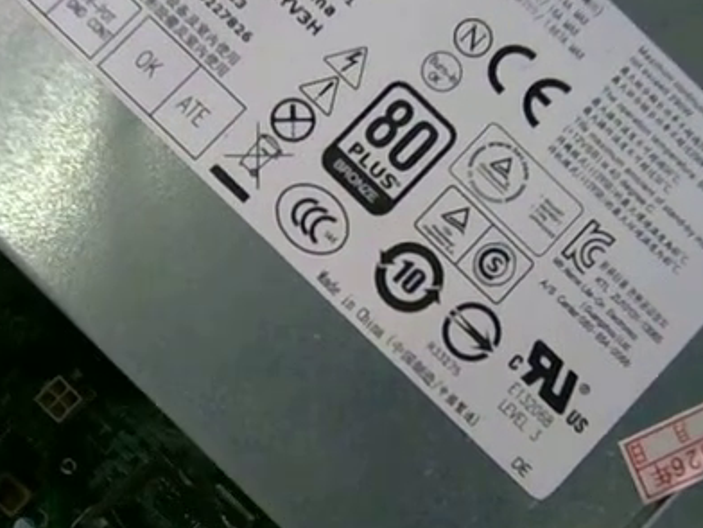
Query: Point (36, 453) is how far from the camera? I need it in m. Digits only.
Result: 0.199
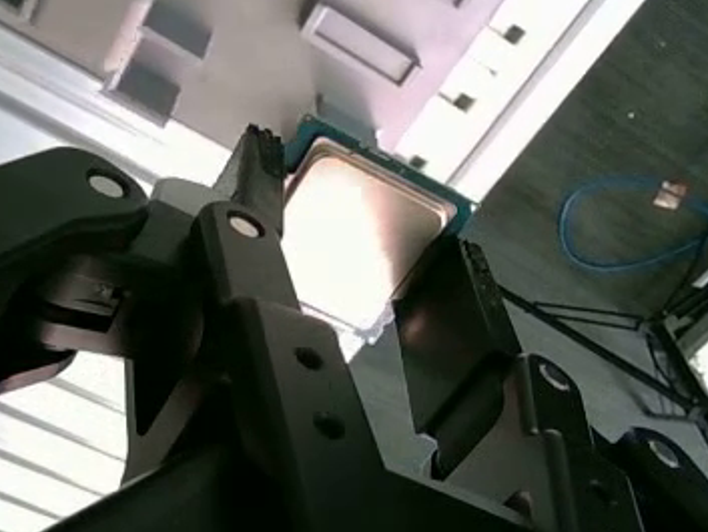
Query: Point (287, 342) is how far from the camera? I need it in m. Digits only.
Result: 0.089
